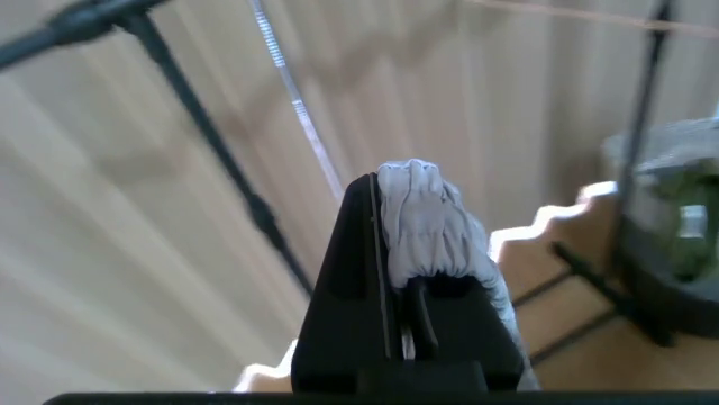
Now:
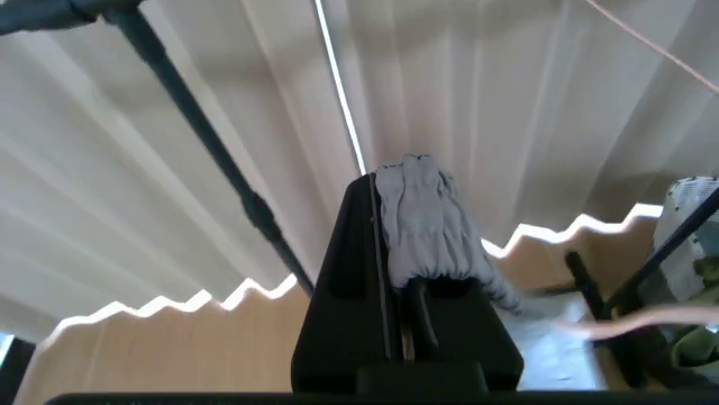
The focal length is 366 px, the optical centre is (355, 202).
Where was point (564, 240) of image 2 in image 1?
[540, 232]
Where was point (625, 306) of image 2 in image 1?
[622, 269]
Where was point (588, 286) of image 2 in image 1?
[581, 266]
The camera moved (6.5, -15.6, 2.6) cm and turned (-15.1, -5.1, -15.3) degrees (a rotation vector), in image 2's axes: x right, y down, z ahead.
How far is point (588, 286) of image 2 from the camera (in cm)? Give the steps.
In image 1: (581, 266)
Lens distortion: small
Without the rotation = (581, 266) rotated by (15.1, 5.1, 15.3) degrees = (607, 234)
Disparity in y = 234 − 286 = -52 px
Pixels from centre = 234 − 202 = 32 px
Depth = (focal length × move down − pixels from centre × move ahead) ÷ disparity = (366 × (-15.6) − 32 × 2.6) ÷ (-52) = (-5709.6 − 83.2) ÷ (-52) = -5792.8 ÷ (-52) = 111.4 cm
